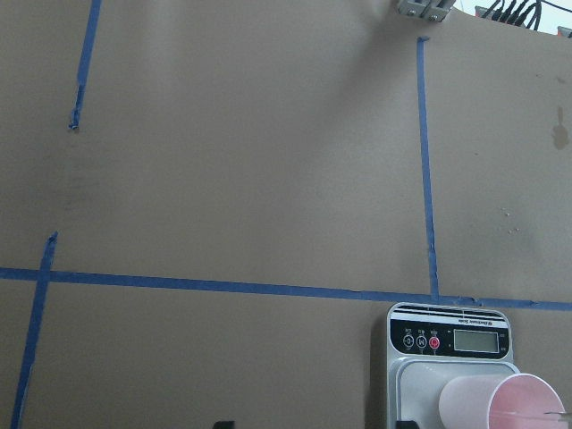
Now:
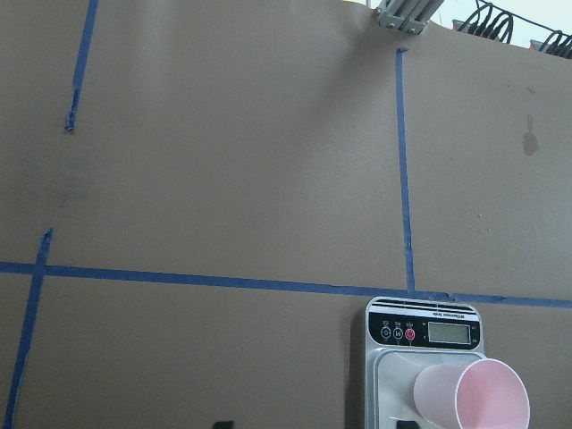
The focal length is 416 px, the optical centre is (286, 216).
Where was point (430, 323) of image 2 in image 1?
[455, 331]
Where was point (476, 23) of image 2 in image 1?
[501, 10]
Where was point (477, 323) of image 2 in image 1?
[506, 331]
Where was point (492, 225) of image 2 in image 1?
[521, 225]
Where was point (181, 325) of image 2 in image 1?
[192, 334]
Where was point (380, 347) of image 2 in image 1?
[402, 356]
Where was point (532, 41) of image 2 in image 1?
[559, 28]
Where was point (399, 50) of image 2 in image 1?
[420, 39]
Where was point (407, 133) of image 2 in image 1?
[429, 127]
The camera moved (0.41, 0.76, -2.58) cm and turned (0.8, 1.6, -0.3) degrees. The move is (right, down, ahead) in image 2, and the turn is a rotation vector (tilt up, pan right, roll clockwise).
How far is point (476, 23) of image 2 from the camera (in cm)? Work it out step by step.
Match in image 1: (501, 10)
Lens distortion: small
Corrected for the turn = (501, 10) rotated by (-0.8, -1.6, 0.3) degrees = (486, 21)
Parallax in x = 486 − 476 = 10 px
Pixels from centre = 486 − 286 = 200 px
Depth = (focal length × move right − pixels from centre × move ahead) ÷ parallax = (416 × 0.41 − 200 × (-2.58)) ÷ 10 = (170.56 − (-516)) ÷ 10 = 686.56 ÷ 10 = 68.7 cm
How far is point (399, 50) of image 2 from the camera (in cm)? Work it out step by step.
Match in image 1: (420, 39)
Lens distortion: small
Corrected for the turn = (420, 39) rotated by (-0.8, -1.6, 0.3) degrees = (407, 48)
Parallax in x = 407 − 399 = 8 px, too small to triangulate
Depth by eye ≈ 59.0 cm
